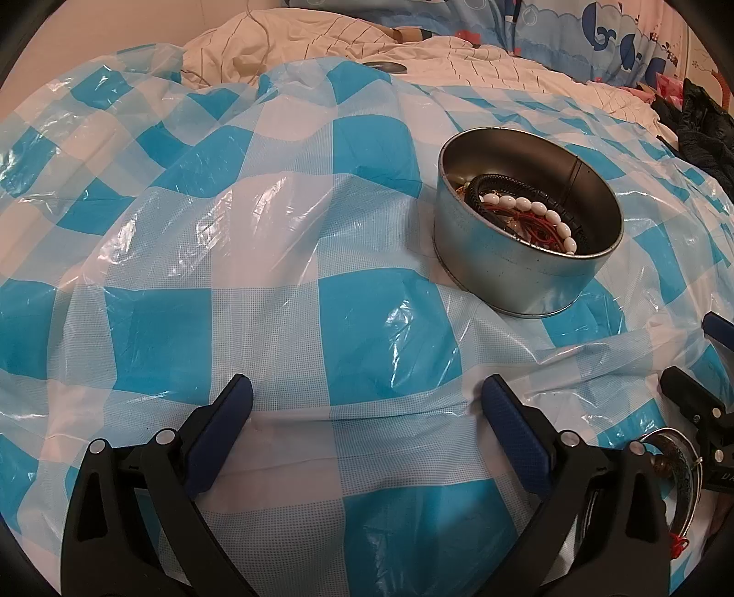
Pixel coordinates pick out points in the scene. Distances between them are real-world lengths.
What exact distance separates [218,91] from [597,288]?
1.389 ft

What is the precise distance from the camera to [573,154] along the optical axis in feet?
0.371

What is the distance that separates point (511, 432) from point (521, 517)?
32 millimetres

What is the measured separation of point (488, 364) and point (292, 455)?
77 millimetres

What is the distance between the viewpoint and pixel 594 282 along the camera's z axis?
12.2 centimetres

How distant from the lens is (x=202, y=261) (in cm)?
10.9

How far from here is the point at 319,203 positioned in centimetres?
12.3

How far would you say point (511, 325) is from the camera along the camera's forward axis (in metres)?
0.115

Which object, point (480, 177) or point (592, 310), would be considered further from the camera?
point (480, 177)

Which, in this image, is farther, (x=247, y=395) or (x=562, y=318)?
(x=562, y=318)

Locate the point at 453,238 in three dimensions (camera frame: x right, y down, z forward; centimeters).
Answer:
(3.9, -2.7, 11.9)

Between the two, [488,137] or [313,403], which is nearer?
[313,403]

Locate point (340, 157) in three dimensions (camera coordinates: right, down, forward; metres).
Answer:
(-0.012, -0.071, 0.129)

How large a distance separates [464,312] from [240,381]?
0.095m

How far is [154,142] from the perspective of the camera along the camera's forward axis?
179 millimetres

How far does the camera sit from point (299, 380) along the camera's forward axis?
0.316ft

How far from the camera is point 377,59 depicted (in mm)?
491

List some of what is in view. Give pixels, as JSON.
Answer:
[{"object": "white bead bracelet", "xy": [553, 217]}]
